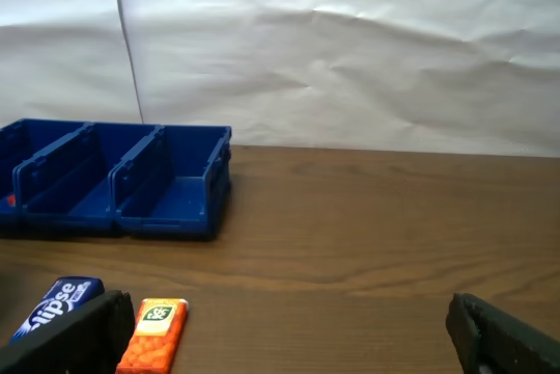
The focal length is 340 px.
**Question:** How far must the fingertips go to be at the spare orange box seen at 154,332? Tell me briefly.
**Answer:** It's 20.7 centimeters.

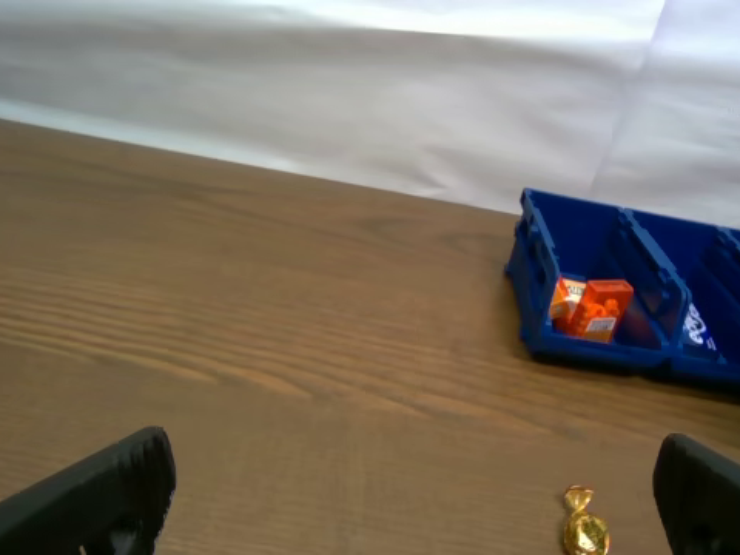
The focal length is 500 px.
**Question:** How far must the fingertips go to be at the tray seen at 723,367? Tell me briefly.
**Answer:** It's 37.3 centimeters.

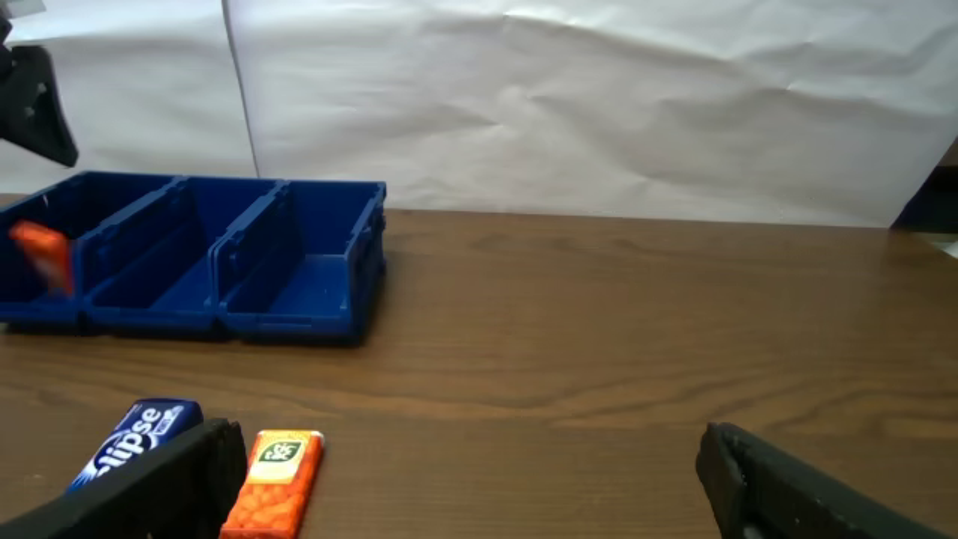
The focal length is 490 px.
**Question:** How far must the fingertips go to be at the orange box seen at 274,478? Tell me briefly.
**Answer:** It's 20.8 centimeters.

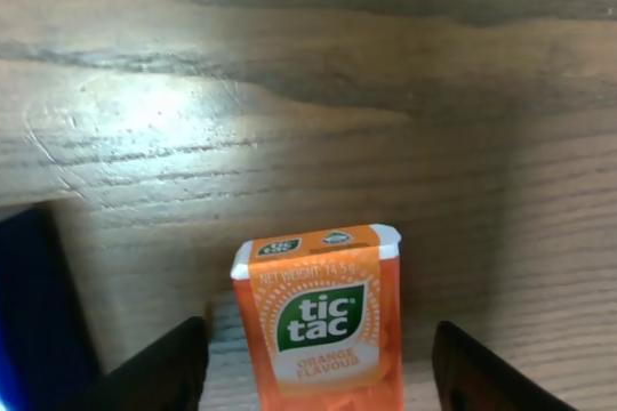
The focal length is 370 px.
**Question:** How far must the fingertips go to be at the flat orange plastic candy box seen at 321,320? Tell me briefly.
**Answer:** It's 1.8 centimeters.

